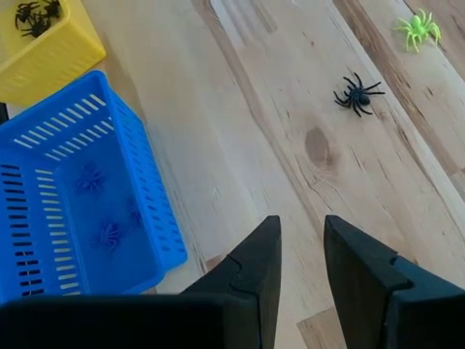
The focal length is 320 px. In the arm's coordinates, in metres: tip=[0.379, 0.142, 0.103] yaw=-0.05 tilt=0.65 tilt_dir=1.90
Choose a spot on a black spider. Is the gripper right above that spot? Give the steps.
Black spider: pixel (356, 93)
Where the gripper would land: (336, 240)
Error right in the image: about 0.020 m
Error up in the image: about 0.104 m
Image right, in the arm's axes = (cos(yaw), sin(yaw)) = (cos(-0.05), sin(-0.05)) = (0.999, -0.050)
Image up, in the arm's axes = (-sin(yaw), cos(yaw)) = (0.050, 0.999)
Move = error right * image right + error up * image up = 0.020 * (0.999, -0.050) + 0.104 * (0.050, 0.999) = (0.025, 0.103) m
Target = tip + move = (0.379, 0.142) + (0.025, 0.103) = (0.404, 0.245) m
Length of the move = sqrt(0.025^2 + 0.103^2) = 0.106 m
Lined up (within 0.02 m)? 0.106 >= 0.02, so no
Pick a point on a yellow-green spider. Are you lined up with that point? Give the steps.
Yellow-green spider: pixel (418, 28)
Where the gripper would land: (336, 240)
Error right in the image: about 0.066 m
Error up in the image: about 0.150 m
Image right, in the arm's axes = (cos(yaw), sin(yaw)) = (cos(-0.05), sin(-0.05)) = (0.999, -0.050)
Image up, in the arm's axes = (-sin(yaw), cos(yaw)) = (0.050, 0.999)
Move = error right * image right + error up * image up = 0.066 * (0.999, -0.050) + 0.150 * (0.050, 0.999) = (0.073, 0.147) m
Target = tip + move = (0.379, 0.142) + (0.073, 0.147) = (0.452, 0.289) m
Length of the move = sqrt(0.073^2 + 0.147^2) = 0.164 m
Lined up (within 0.02 m)? 0.164 >= 0.02, so no
